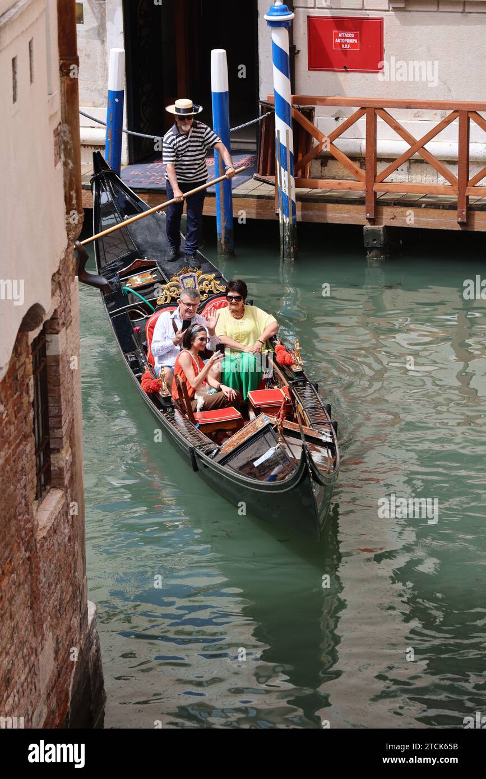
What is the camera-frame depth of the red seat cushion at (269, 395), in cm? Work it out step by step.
Edge pixels: (248, 400), (290, 395)
Real size across the line of sight ≈ 25.4 cm
Size in pixels = √((290 - 248)² + (400 - 395)²) = 42 px
Focal length ≈ 2380 px
Distance = focal length · real size / size in pixels = 2380 · 25.4 / 42 = 1439.3 cm
